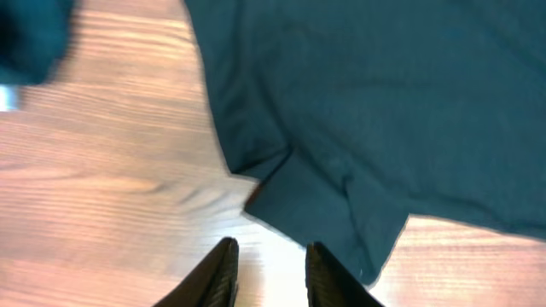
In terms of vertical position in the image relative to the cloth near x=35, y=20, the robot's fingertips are further down.
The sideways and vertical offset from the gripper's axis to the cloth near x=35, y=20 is 0.200 metres left and 0.072 metres up.
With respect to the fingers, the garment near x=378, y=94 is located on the right.
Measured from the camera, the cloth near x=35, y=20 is 0.230 metres away.
